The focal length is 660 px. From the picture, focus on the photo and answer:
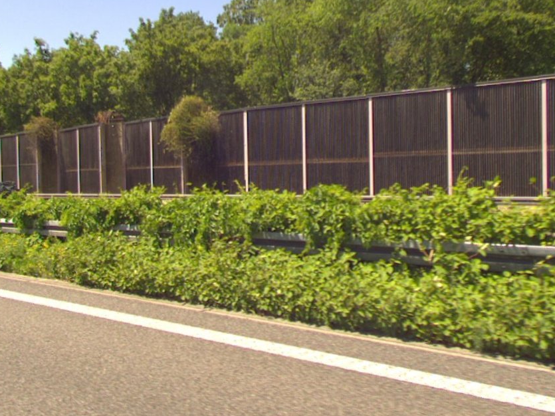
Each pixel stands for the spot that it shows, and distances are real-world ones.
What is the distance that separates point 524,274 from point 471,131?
22.3 meters

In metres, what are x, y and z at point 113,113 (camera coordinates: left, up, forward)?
(11.73, 6.59, 46.71)

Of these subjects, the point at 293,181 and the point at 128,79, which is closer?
the point at 293,181

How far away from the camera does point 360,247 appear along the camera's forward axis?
821 cm

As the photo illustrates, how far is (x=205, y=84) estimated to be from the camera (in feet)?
137

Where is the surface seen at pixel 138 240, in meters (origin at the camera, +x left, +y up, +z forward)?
(2.14, -0.48, 10.15)

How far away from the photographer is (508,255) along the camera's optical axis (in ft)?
22.9

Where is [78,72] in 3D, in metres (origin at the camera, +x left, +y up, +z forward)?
(14.80, 9.78, 48.36)

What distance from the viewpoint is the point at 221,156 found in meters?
38.4

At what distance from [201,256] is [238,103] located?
35862mm

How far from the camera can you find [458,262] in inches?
283

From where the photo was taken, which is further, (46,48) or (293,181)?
(46,48)

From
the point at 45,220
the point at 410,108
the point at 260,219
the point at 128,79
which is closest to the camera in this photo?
the point at 260,219

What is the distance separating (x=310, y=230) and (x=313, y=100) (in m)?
27.0

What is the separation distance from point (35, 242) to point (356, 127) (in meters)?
21.5

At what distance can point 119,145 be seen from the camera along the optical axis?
4492 centimetres

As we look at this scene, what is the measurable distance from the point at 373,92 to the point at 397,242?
90.4 feet

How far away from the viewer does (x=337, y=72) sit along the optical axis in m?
37.4

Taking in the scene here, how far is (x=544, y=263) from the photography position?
682cm

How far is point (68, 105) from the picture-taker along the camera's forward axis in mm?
48077

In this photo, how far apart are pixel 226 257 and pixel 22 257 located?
527 cm

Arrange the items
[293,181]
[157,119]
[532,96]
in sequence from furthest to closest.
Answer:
[157,119] > [293,181] > [532,96]

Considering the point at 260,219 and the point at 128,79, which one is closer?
the point at 260,219
